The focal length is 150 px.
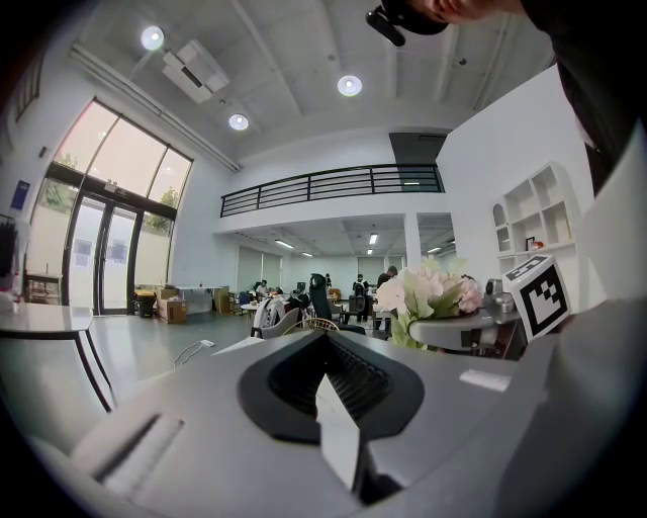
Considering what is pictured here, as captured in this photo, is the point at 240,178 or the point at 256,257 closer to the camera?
the point at 240,178

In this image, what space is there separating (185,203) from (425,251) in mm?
9019

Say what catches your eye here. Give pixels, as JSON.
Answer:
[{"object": "tall windows", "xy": [112, 234]}, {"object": "round ceiling lamps", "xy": [349, 85]}]

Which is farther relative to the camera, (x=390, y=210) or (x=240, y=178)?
(x=240, y=178)

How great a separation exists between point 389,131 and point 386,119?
0.330 meters

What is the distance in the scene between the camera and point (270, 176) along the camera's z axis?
4112mm

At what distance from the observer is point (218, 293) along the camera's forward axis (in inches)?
159.68

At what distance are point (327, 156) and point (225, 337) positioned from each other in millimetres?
4781

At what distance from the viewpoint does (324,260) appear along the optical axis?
23.764 ft

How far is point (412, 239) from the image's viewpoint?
8.934ft

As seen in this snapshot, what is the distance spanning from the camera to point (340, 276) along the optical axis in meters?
6.923

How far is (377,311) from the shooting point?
9.024ft

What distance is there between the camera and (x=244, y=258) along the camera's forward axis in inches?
220.94

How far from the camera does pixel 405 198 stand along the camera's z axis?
9.290 ft

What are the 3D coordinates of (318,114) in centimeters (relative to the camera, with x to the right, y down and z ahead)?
(-10.1, -433.3, 366.9)

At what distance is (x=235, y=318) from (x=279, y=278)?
4.117 meters

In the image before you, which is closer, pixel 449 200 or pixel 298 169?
pixel 449 200

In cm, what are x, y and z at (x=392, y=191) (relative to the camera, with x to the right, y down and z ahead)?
(158.3, -147.2, 311.8)
